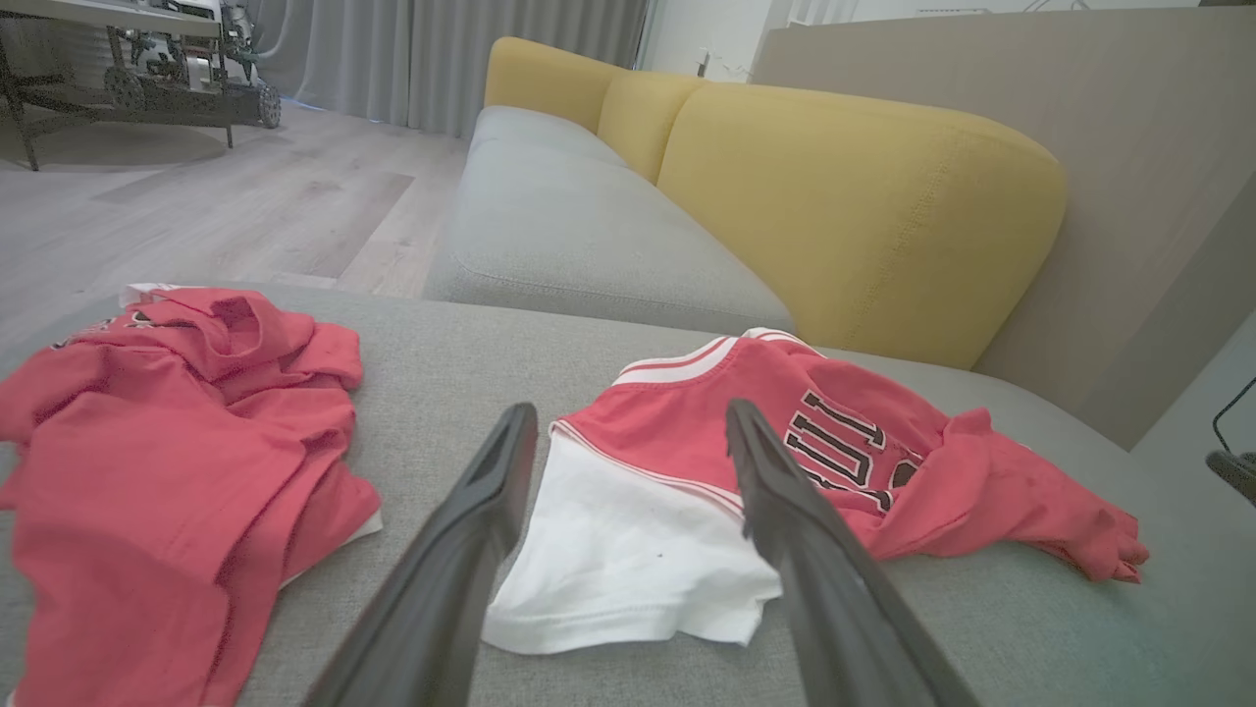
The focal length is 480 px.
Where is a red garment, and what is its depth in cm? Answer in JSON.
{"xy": [869, 440], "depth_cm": 32.0}
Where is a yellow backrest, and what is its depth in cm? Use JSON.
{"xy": [883, 202], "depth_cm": 68.2}
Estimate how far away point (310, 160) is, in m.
1.996
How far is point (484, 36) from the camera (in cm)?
305.9
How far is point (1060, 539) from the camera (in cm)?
29.8
